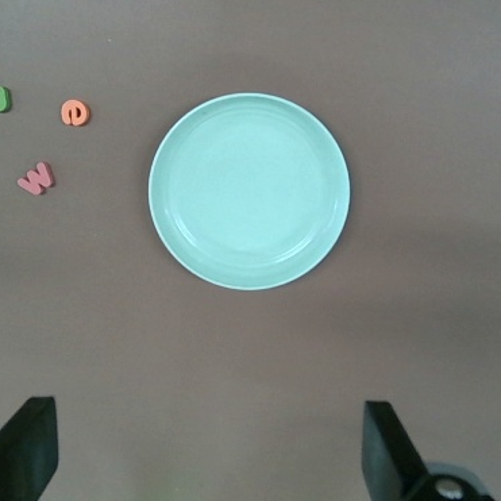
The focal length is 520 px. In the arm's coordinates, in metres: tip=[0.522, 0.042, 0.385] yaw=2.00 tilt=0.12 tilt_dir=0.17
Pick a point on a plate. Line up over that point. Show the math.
Plate: at (250, 185)
Spot straight below the gripper: (246, 195)
Gap right in the picture ≈ 0.005 m
Gap up in the picture ≈ 0.010 m
Picture right, in the arm's axes = (cos(yaw), sin(yaw)) = (cos(2.00), sin(2.00)) = (-0.416, 0.909)
Picture up, in the arm's axes = (-sin(yaw), cos(yaw)) = (-0.909, -0.416)
Move = gap right * picture right + gap up * picture up = 0.005 * (-0.416, 0.909) + 0.010 * (-0.909, -0.416) = (-0.011, 0.000) m
New position = tip + move = (0.522, 0.042) + (-0.011, 0.000) = (0.511, 0.042) m
Distance to move = sqrt((-0.011)^2 + 0.000^2) = 0.011 m
Already lined up (within 0.02 m)? 0.011 < 0.02, so yes
